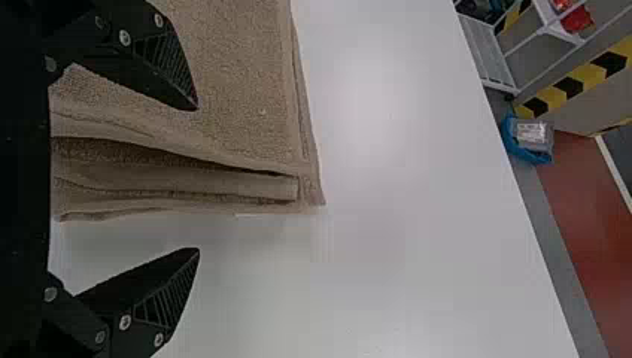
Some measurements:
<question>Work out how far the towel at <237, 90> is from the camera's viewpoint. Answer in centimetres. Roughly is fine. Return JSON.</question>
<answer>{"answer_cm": 25}</answer>
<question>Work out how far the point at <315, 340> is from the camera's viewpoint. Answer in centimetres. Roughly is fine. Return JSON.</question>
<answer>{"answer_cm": 21}</answer>
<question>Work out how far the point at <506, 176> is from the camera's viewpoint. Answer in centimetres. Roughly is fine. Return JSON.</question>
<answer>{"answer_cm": 37}</answer>
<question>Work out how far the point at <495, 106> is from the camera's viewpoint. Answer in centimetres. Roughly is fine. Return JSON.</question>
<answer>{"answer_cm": 194}</answer>
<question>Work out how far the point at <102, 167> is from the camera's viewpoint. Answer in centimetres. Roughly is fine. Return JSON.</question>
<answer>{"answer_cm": 19}</answer>
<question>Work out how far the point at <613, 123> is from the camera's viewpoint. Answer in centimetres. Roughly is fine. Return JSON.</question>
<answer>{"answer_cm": 213}</answer>
